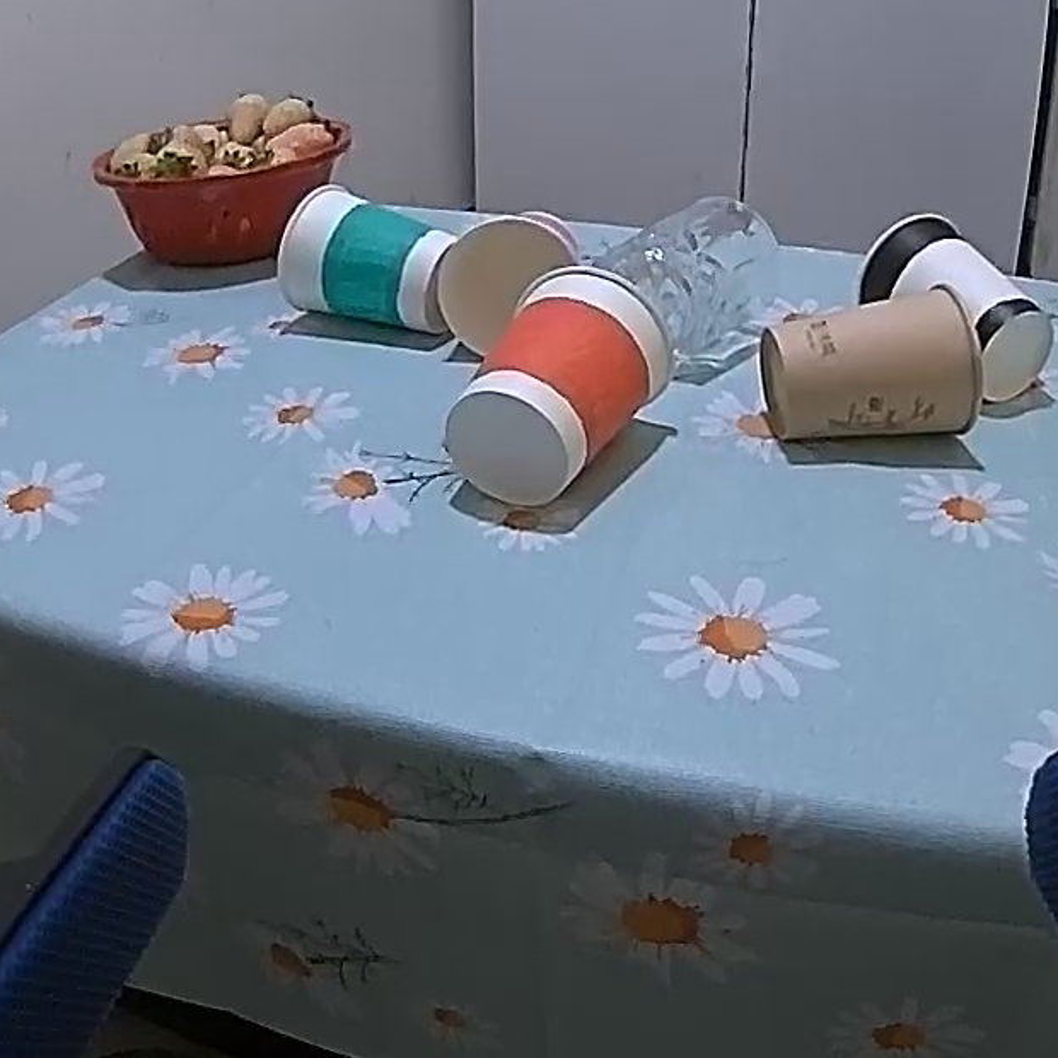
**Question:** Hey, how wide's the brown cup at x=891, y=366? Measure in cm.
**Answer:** About 5.6 centimeters.

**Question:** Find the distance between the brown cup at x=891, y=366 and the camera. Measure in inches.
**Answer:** Looks like 17.3 inches.

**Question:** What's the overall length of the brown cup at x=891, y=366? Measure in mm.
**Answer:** Roughly 99 millimeters.

